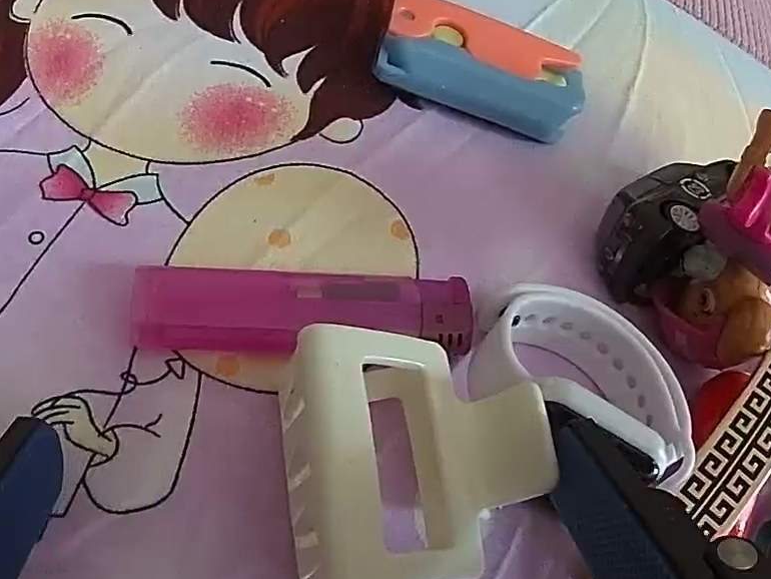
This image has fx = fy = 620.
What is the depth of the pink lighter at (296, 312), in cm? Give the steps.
Real size ≈ 7.9 cm
Edge pixels: (131, 307), (473, 319)
Size in pixels = √((473 - 131)² + (319 - 307)²) = 342 px
Depth = focal length · real size / size in pixels = 620 · 7.9 / 342 = 14.3 cm
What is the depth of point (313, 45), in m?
0.189
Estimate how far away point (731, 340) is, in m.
0.137
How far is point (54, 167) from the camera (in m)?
0.153
